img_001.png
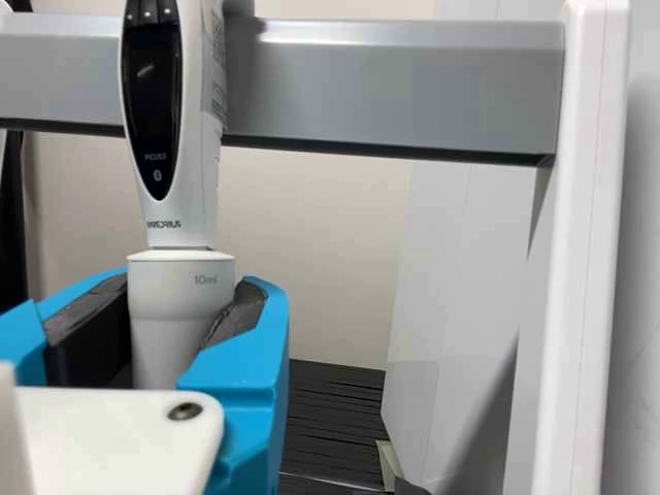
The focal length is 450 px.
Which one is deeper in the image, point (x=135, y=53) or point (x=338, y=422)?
point (x=338, y=422)
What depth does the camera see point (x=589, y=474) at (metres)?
0.143
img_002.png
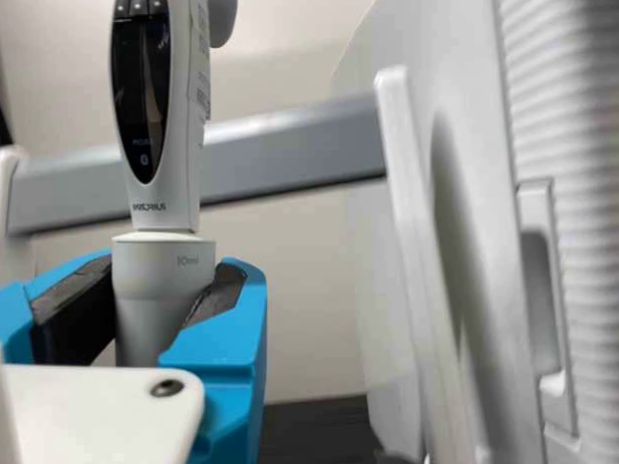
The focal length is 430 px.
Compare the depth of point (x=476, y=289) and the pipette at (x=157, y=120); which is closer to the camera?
pipette at (x=157, y=120)
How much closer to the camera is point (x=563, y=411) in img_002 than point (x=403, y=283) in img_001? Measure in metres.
0.280
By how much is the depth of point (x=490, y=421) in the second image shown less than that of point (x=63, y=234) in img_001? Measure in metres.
0.741
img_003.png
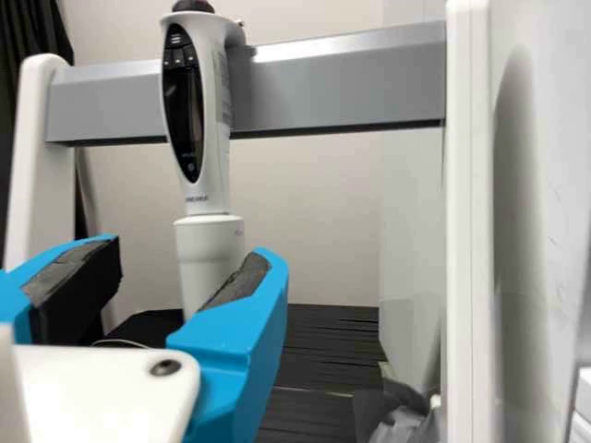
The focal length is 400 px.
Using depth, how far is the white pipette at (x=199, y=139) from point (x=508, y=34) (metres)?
0.174
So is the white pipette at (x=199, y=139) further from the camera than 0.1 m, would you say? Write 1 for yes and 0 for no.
1
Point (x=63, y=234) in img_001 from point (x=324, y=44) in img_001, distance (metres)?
1.007
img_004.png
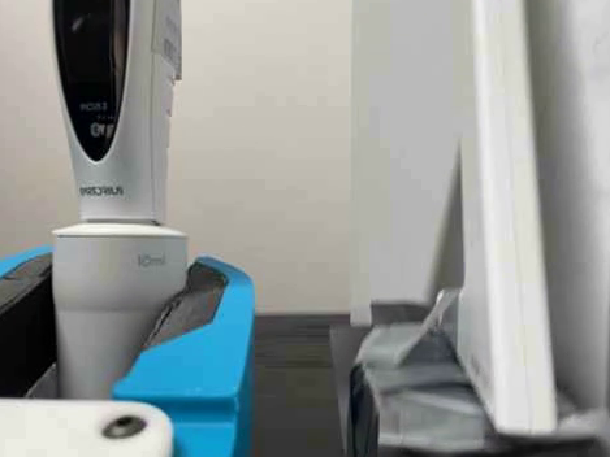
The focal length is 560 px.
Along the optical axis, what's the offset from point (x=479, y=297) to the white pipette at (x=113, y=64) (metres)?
-0.106
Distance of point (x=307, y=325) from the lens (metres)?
0.710
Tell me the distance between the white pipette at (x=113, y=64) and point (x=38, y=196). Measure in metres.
0.978
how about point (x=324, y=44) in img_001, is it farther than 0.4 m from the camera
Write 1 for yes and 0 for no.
0
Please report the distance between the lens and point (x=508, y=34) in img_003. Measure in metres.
0.218
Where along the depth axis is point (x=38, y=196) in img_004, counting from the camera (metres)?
0.993
